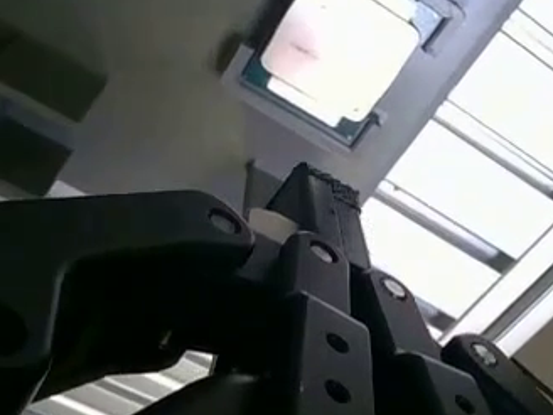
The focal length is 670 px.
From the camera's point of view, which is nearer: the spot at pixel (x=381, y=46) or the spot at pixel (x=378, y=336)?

Between the spot at pixel (x=381, y=46) and the spot at pixel (x=378, y=336), the one closer to the camera is the spot at pixel (x=378, y=336).

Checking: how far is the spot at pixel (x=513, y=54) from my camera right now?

The camera sees the spot at pixel (x=513, y=54) at a depth of 9.5 inches.

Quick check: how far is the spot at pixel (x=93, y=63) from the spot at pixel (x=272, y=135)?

Measured in 3D, the distance from the spot at pixel (x=93, y=63) to the spot at pixel (x=272, y=135) is 2.7 inches.

